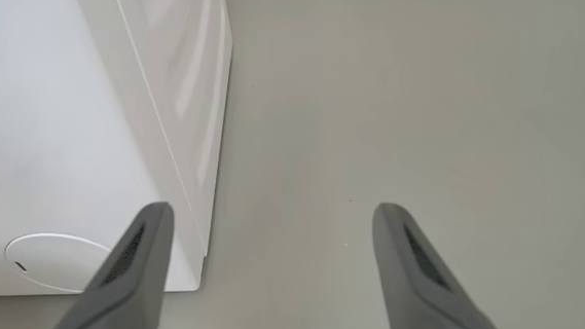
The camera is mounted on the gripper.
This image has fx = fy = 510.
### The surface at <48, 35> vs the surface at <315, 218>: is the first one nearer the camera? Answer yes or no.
Yes

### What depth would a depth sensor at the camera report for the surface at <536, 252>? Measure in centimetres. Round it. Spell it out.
Fifty-five centimetres

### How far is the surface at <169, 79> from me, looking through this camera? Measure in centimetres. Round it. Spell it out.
Forty-three centimetres

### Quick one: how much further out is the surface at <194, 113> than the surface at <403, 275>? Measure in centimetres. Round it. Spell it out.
Forty-three centimetres

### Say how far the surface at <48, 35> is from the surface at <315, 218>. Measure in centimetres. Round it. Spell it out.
Thirty-eight centimetres

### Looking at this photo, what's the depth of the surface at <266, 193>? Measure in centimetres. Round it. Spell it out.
Sixty-two centimetres

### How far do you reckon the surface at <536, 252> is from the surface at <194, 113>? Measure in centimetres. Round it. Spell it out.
Thirty-nine centimetres

